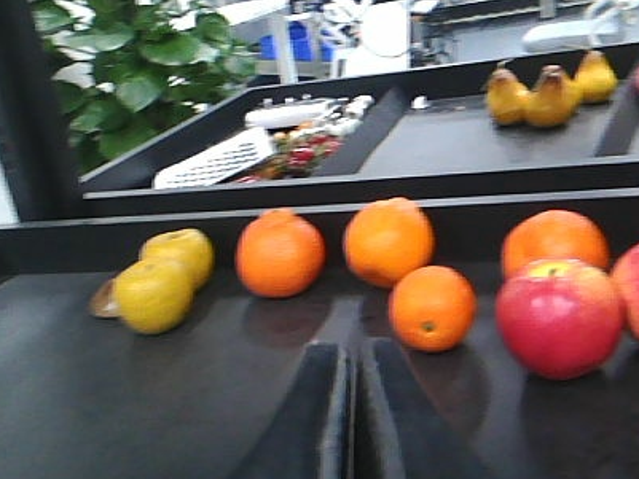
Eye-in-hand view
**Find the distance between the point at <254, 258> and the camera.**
About 33.8 in.

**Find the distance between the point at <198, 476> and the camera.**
About 24.1 in.

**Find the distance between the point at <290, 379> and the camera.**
About 28.3 in.

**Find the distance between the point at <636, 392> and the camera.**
About 23.7 in.

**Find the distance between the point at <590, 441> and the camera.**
About 22.0 in.

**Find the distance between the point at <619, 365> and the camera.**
About 25.1 in.

